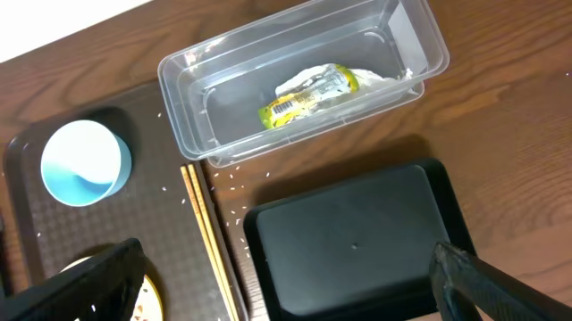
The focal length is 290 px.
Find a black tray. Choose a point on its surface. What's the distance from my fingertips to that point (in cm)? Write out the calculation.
Where the fingertips would meet: at (282, 265), depth ~ 9.5 cm
Black tray: at (66, 233), depth ~ 43.9 cm
Forward = object depth - fingertip depth = 43.9 - 9.5 = 34.4 cm
Right of the fingertips ~ -33.1 cm
Down from the fingertips ~ 7.9 cm
Distance = sqrt(forward**2 + right**2 + down**2) = sqrt(34.4**2 + (-33.1)**2 + 7.9**2) = 48.4 cm
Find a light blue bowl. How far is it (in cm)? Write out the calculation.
Position in the image: (86, 156)
Edge pixels: (44, 182), (124, 142)
Span in the image = sqrt((124 - 44)**2 + (182 - 142)**2) = 89 px
True span ~ 12.2 cm
Distance from the camera = focal length * true span / span in the image = 290 * 12.2 / 89 = 39.8 cm
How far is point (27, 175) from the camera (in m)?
0.454
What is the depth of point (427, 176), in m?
0.396
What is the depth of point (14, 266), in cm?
44.0
